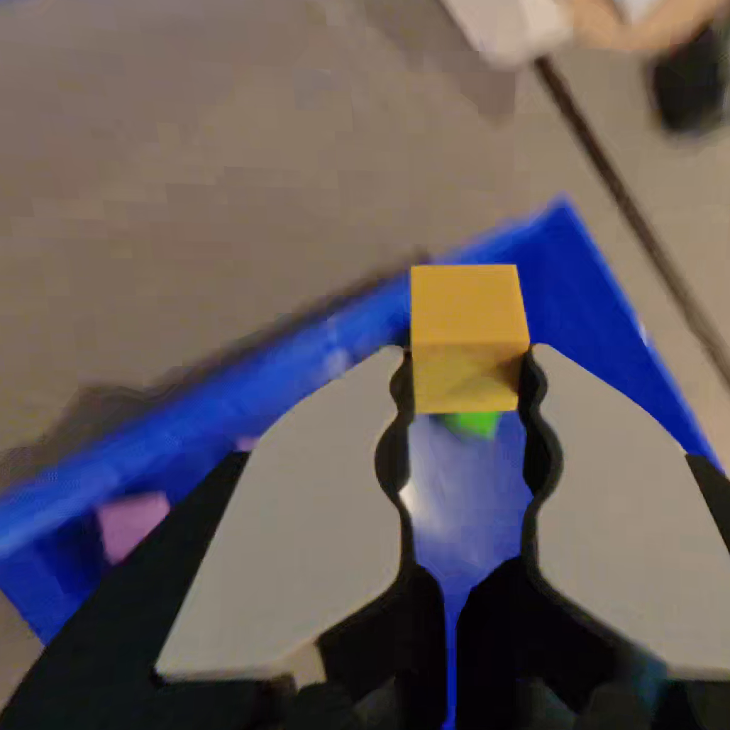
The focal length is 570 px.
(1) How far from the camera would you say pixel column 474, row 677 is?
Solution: 314 millimetres.
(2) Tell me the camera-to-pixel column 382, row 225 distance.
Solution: 368 millimetres.
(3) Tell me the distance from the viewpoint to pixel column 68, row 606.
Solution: 246 millimetres.
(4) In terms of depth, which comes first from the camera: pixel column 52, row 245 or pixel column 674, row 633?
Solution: Pixel column 674, row 633.
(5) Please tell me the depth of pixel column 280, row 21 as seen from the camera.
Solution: 377 millimetres.
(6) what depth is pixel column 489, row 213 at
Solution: 393 millimetres.
